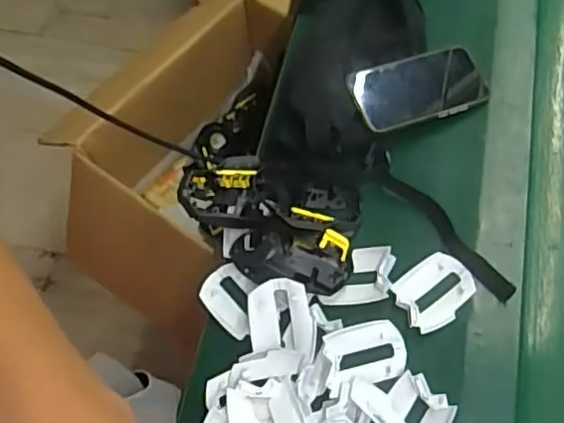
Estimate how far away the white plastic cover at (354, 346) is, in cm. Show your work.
Endpoints: (319, 357), (405, 343)
Actual span: about 8.1 cm
Apparent span = sqrt((405 - 319)^2 + (357 - 343)^2) = 87 px
Focal length: about 620 px
Distance = focal length * actual span / apparent span = 620 * 8.1 / 87 = 57.7 cm
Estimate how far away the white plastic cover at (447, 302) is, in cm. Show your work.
Endpoints: (409, 325), (473, 277)
Actual span: about 7.8 cm
Apparent span = sqrt((473 - 409)^2 + (325 - 277)^2) = 80 px
Distance = focal length * actual span / apparent span = 620 * 7.8 / 80 = 60.5 cm
